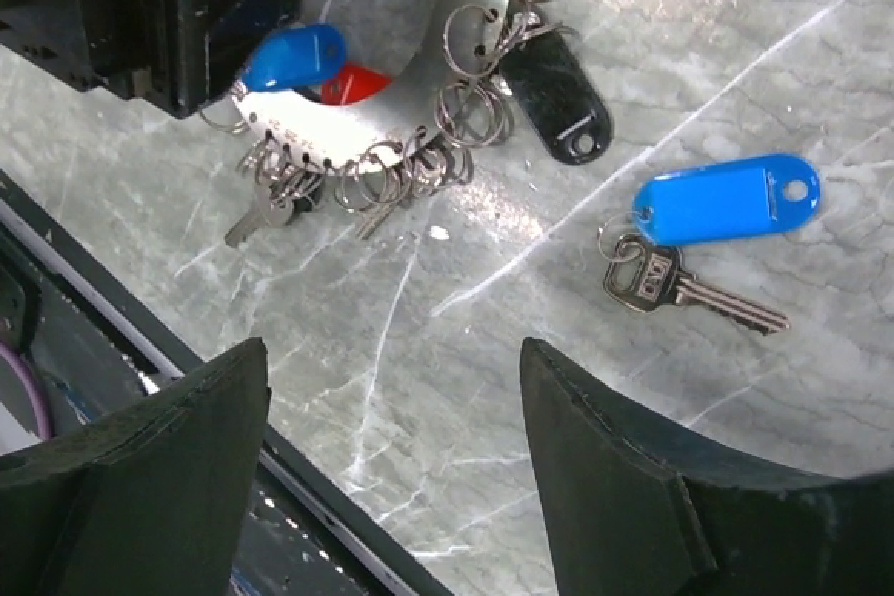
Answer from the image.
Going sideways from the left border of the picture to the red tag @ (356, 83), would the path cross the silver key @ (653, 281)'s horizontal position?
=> No
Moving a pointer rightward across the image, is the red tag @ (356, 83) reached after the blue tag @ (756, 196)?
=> No
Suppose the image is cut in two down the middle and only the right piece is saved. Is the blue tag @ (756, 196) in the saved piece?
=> Yes
